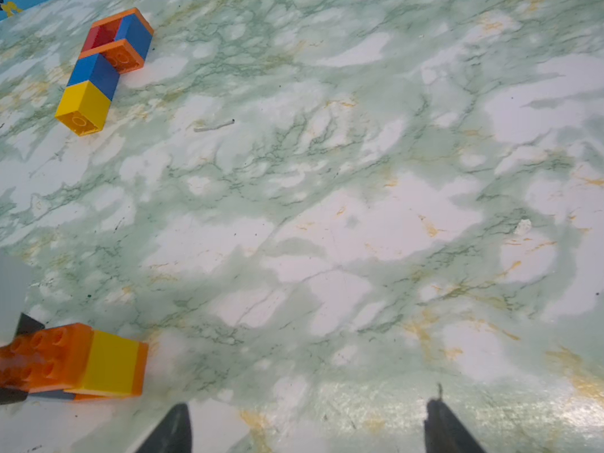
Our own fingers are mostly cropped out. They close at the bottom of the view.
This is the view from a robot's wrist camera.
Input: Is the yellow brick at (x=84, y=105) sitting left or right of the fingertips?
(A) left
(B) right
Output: A
